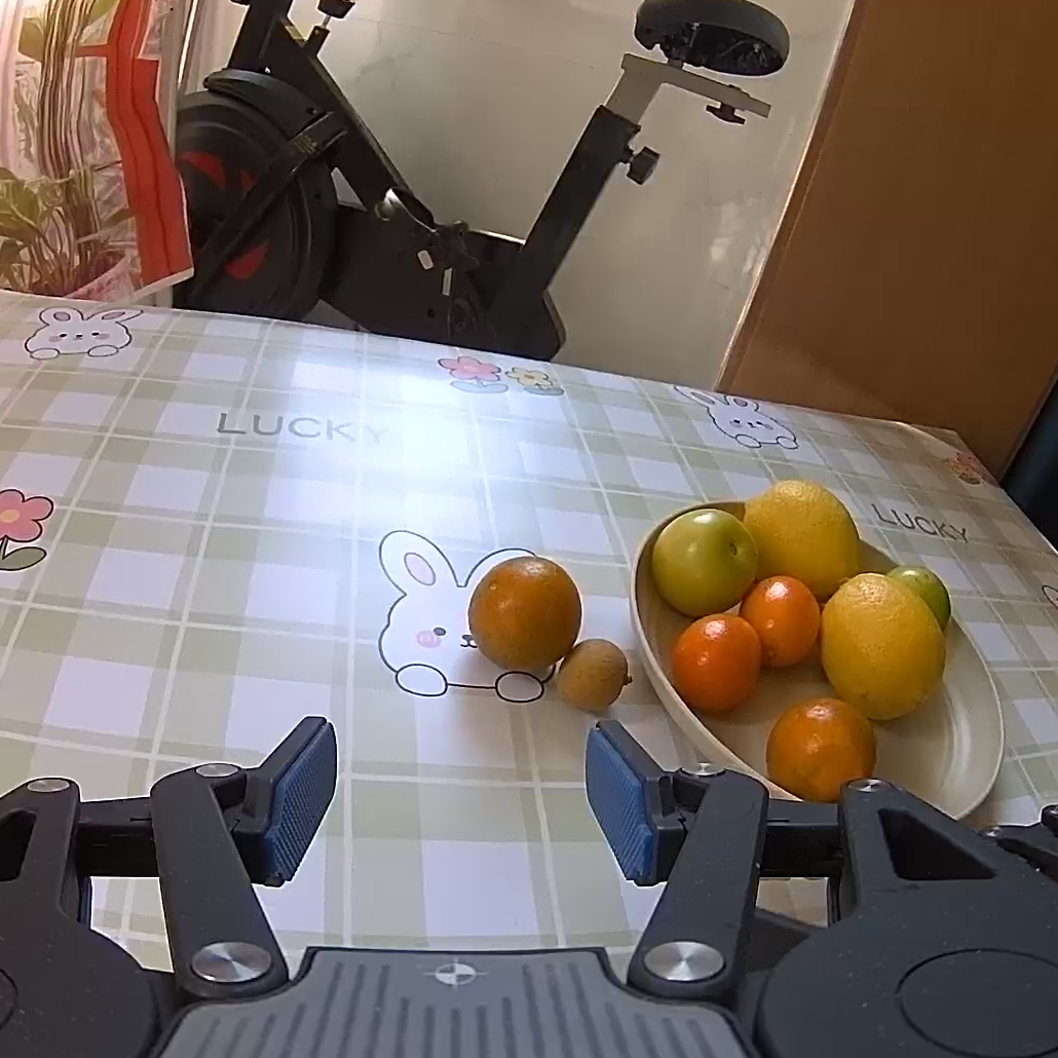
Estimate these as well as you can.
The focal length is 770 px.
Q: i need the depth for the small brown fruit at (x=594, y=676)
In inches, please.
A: roughly 10.8 inches
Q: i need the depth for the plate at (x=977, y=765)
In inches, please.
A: roughly 10.5 inches
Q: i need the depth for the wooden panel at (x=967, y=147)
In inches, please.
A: roughly 19.0 inches
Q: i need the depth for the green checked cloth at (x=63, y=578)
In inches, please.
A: roughly 11.0 inches
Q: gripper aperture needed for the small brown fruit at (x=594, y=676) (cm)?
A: roughly 2.5 centimeters
